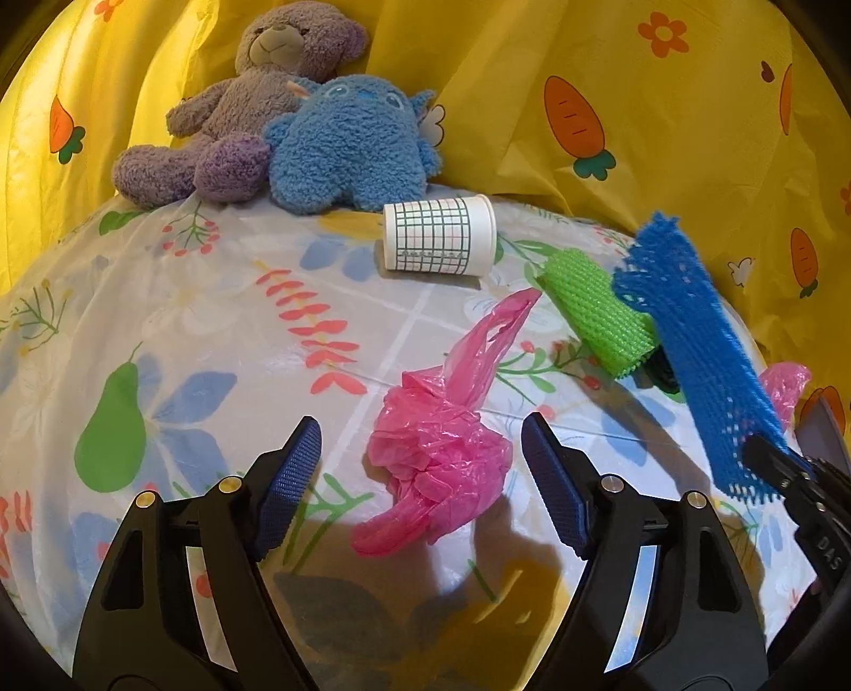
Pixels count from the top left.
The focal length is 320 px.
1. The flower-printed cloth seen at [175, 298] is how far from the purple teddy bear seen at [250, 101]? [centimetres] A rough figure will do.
31 centimetres
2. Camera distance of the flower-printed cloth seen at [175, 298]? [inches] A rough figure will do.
7 inches
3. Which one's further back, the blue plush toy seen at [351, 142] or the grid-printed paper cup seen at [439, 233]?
the blue plush toy
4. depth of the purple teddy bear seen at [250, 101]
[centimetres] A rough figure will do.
30 centimetres
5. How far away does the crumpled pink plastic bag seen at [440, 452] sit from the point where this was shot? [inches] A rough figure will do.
4 inches
